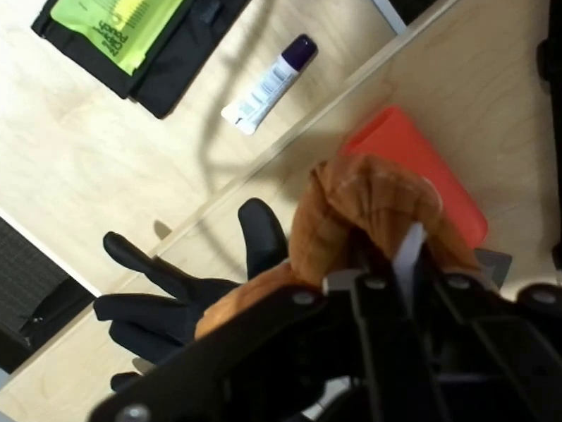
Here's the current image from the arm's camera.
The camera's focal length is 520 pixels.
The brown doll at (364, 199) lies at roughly 161 mm from the camera.
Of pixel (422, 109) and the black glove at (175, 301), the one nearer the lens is pixel (422, 109).
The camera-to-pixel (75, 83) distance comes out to 387 mm.
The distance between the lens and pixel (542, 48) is 282 mm.
